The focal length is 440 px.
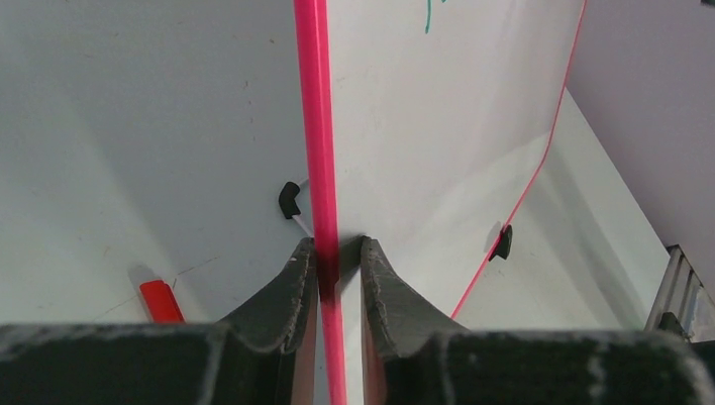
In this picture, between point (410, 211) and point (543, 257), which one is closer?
point (410, 211)

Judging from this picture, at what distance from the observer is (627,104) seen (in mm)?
742

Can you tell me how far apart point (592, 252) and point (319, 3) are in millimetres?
563

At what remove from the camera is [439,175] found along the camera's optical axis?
0.627 feet

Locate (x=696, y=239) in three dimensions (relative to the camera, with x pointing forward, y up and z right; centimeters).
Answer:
(75.2, -6.4, 57.9)

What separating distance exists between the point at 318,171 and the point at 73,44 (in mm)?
225

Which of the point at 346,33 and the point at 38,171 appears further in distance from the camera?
the point at 38,171

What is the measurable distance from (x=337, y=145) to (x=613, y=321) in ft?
1.73

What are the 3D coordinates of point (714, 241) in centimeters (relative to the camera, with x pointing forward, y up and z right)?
(73.7, -6.6, 59.7)

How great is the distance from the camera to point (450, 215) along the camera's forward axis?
22.7cm

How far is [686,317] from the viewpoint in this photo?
655mm

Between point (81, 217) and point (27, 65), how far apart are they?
93 mm

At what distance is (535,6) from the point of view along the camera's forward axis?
0.25 meters

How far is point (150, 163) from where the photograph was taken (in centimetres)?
25.1

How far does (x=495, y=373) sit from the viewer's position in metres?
0.03

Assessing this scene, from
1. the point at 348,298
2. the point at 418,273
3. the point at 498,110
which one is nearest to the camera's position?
the point at 348,298

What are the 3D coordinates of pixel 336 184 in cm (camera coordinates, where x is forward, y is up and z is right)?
(12.2, 0.5, -0.6)

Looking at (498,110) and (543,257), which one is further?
(543,257)

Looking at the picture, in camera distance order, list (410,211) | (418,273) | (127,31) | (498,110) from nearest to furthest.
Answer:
(410,211)
(418,273)
(498,110)
(127,31)

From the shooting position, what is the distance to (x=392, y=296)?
9.4 centimetres

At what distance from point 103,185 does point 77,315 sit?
0.07 m

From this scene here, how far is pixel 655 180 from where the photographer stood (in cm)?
75.5

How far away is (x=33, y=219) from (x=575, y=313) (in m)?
0.48
